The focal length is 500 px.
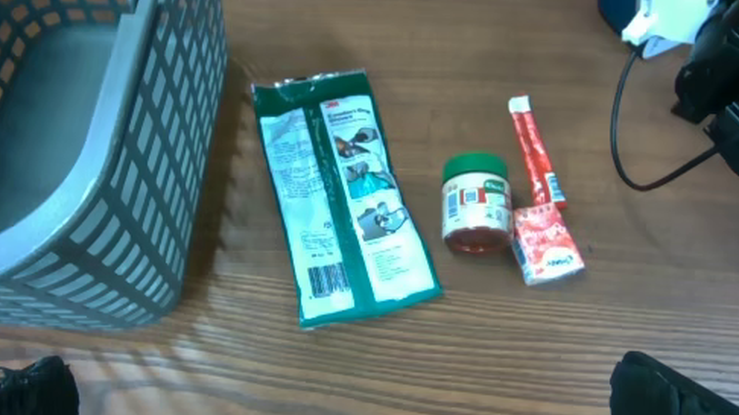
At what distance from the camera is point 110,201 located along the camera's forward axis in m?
0.259

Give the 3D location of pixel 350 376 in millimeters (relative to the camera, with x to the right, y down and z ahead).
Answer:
(-17, 154, 450)

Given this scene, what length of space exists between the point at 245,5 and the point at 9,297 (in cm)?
50.6

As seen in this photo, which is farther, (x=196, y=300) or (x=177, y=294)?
(x=196, y=300)

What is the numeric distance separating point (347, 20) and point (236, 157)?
0.248 m

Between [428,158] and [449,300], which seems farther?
[428,158]

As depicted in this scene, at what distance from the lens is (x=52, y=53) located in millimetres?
566

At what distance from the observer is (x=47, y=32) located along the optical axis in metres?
0.570

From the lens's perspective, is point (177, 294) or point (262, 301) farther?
point (262, 301)

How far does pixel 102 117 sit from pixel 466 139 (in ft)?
1.396

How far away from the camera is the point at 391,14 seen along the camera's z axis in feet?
2.162

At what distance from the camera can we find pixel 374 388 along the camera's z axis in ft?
1.464

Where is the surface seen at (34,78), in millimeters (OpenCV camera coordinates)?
(-382, -147, 547)

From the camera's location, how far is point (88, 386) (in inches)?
3.44

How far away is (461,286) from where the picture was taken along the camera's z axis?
0.494 metres

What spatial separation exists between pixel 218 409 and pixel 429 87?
424mm

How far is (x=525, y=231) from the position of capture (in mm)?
495

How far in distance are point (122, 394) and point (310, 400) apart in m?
0.168

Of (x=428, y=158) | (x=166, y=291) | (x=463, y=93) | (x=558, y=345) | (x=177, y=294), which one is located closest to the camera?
(x=166, y=291)

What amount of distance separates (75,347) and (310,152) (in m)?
0.295

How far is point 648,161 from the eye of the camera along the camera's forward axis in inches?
22.61

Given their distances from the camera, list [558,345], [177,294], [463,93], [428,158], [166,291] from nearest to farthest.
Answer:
[166,291] → [177,294] → [558,345] → [428,158] → [463,93]

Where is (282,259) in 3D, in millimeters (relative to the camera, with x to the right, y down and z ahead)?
(-88, 52, 496)
